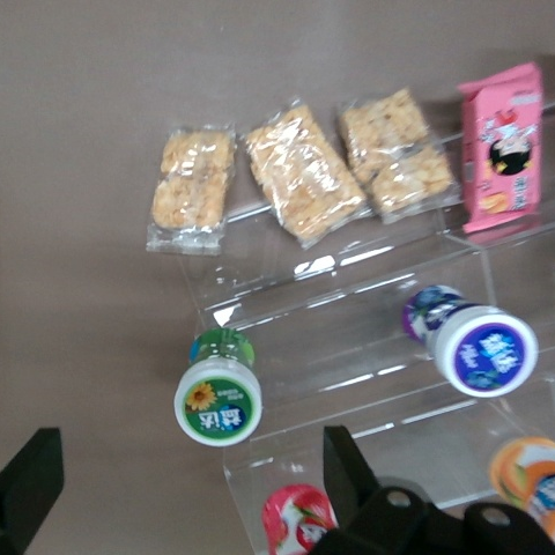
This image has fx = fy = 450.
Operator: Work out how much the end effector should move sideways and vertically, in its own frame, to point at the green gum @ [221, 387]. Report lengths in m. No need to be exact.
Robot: Right: 0.01 m; down: 0.03 m.
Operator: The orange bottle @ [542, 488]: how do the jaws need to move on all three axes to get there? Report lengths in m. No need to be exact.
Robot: Right: 0.20 m; down: 0.08 m; forward: 0.10 m.
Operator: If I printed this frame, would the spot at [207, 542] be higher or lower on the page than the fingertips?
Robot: Lower.
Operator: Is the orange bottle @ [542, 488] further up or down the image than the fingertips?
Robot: Down.
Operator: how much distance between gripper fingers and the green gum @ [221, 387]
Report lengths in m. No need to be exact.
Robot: ~0.12 m.
